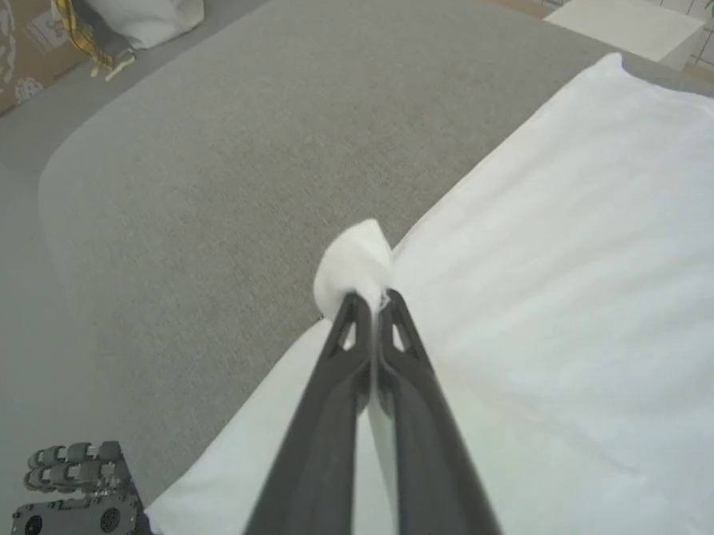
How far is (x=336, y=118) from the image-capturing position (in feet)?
1.083

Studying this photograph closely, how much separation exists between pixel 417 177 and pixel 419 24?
203 millimetres

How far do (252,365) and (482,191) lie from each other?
0.601ft

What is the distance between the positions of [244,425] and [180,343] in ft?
0.253

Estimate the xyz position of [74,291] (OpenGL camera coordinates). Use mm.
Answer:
(-225, -19, -314)

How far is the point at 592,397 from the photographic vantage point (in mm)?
189

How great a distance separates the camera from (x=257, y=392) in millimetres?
232

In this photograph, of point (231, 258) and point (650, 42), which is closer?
point (231, 258)

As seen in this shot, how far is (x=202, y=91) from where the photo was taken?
1.320 ft

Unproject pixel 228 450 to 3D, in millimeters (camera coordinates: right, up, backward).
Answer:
(-71, -102, -222)

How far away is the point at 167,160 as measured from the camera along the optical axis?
358mm

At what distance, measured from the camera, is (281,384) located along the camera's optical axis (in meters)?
0.230

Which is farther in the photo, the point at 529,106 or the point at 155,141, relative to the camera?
the point at 155,141

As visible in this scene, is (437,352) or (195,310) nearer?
(437,352)

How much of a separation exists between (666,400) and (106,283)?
365 mm

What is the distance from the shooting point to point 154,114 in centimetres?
40.1

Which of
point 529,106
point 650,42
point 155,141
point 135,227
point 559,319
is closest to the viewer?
point 559,319

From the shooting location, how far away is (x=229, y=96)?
0.385 metres

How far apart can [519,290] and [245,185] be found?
0.716 feet

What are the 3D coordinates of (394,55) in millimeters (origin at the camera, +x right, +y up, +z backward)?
(35, 194, -360)

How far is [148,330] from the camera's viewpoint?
27.7cm

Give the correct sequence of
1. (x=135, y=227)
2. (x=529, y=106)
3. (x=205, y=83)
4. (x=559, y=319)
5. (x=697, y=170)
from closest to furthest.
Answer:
(x=559, y=319)
(x=697, y=170)
(x=529, y=106)
(x=135, y=227)
(x=205, y=83)

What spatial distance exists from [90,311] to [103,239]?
0.218 ft
